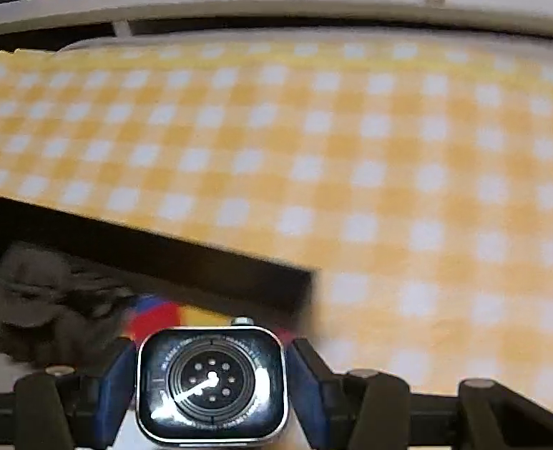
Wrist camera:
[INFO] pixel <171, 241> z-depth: 246 millimetres
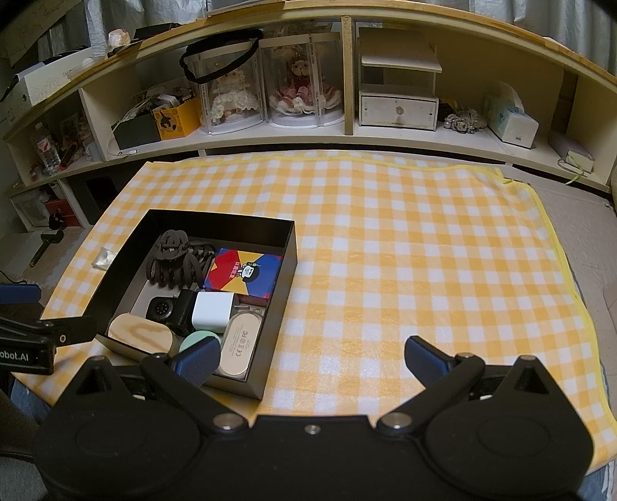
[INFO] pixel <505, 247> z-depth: 334 millimetres
